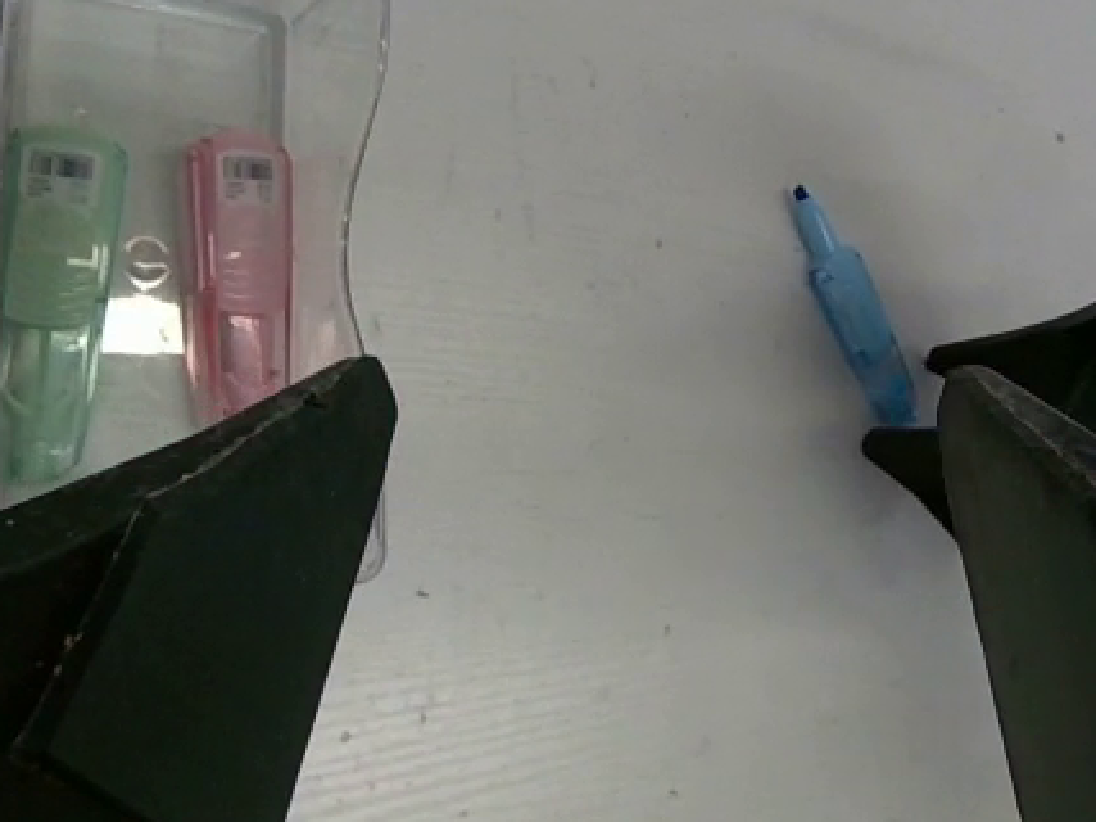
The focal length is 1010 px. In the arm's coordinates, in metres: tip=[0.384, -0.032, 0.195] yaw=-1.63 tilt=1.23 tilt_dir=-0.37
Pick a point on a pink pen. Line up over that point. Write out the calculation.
Pink pen: pixel (239, 170)
Going straight down, the gripper lands at: (276, 443)
Error right in the image: about -0.022 m
Error up in the image: about 0.070 m
Image right, in the arm's axes = (cos(yaw), sin(yaw)) = (cos(-1.63), sin(-1.63)) = (-0.059, -0.998)
Image up, in the arm's axes = (-sin(yaw), cos(yaw)) = (0.998, -0.059)
Move = error right * image right + error up * image up = -0.022 * (-0.059, -0.998) + 0.070 * (0.998, -0.059) = (0.071, 0.018) m
New position = tip + move = (0.384, -0.032) + (0.071, 0.018) = (0.455, -0.014) m
Distance to move = sqrt(0.071^2 + 0.018^2) = 0.073 m
Lined up already (within 0.02 m)? 0.073 >= 0.02, so no
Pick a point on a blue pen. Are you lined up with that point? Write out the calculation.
Blue pen: pixel (838, 276)
Going straight down, the gripper lands at: (276, 443)
Error right in the image: about 0.214 m
Error up in the image: about 0.077 m
Image right, in the arm's axes = (cos(yaw), sin(yaw)) = (cos(-1.63), sin(-1.63)) = (-0.059, -0.998)
Image up, in the arm's axes = (-sin(yaw), cos(yaw)) = (0.998, -0.059)
Move = error right * image right + error up * image up = 0.214 * (-0.059, -0.998) + 0.077 * (0.998, -0.059) = (0.064, -0.218) m
New position = tip + move = (0.384, -0.032) + (0.064, -0.218) = (0.448, -0.250) m
Distance to move = sqrt(0.064^2 + (-0.218)^2) = 0.227 m
Lined up (within 0.02 m)? 0.227 >= 0.02, so no
